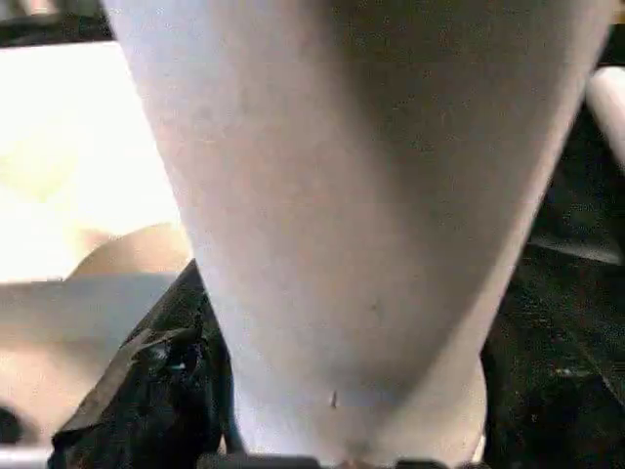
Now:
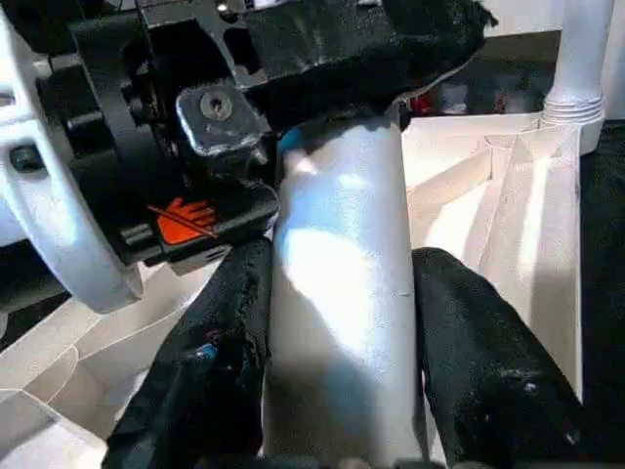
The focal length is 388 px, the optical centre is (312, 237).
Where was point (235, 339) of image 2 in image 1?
on the gripper
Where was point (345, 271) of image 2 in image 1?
out of view
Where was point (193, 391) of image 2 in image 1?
on the gripper
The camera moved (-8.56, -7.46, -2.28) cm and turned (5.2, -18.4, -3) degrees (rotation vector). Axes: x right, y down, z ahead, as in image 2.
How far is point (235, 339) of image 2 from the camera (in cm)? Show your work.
Match in image 1: it moves with the camera, so can't triangulate
Estimated depth ≈ 7.2 cm
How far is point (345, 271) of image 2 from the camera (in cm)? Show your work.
Match in image 1: out of view, so can't triangulate
Estimated depth ≈ 9.2 cm
